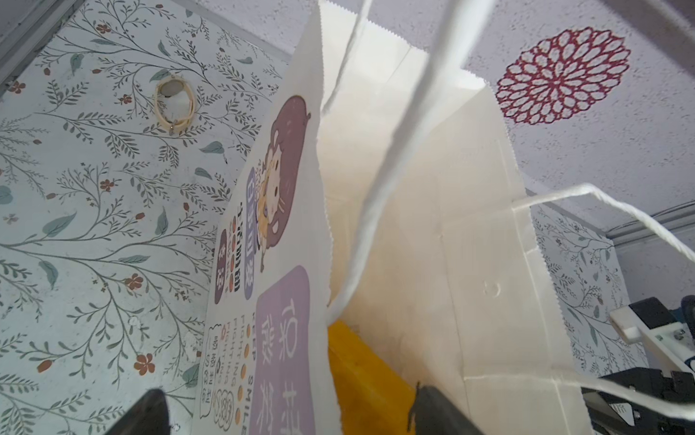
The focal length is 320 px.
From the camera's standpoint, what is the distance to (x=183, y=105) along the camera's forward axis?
0.395m

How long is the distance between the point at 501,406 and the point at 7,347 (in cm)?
36.4

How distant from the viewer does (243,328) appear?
0.180m

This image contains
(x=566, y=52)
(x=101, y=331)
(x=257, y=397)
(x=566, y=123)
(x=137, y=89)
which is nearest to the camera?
(x=257, y=397)

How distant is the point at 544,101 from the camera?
2.049ft

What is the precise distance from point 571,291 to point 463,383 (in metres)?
0.627

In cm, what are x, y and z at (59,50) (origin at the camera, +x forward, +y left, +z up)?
(33.9, 34.7, 19.0)

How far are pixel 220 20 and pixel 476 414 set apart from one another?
0.581 metres

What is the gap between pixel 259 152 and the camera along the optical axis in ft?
0.706

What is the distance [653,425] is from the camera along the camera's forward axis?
0.346 m

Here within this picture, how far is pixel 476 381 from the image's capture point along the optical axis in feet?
0.567

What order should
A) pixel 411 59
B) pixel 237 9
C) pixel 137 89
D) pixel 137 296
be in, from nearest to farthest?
1. pixel 411 59
2. pixel 137 296
3. pixel 137 89
4. pixel 237 9

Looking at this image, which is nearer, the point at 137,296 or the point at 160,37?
the point at 137,296

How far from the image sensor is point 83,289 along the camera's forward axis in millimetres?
272

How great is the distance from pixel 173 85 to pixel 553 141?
0.685 m

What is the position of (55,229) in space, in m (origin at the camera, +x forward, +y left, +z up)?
(0.276, 0.289, -0.011)

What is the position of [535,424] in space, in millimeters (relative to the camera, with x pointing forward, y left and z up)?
(151, -79, -83)

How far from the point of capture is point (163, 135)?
0.370m

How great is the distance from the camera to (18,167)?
0.277m

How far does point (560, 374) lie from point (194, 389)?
0.294m

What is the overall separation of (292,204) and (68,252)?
288 millimetres

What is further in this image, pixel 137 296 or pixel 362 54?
pixel 137 296

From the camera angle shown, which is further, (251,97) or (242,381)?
(251,97)
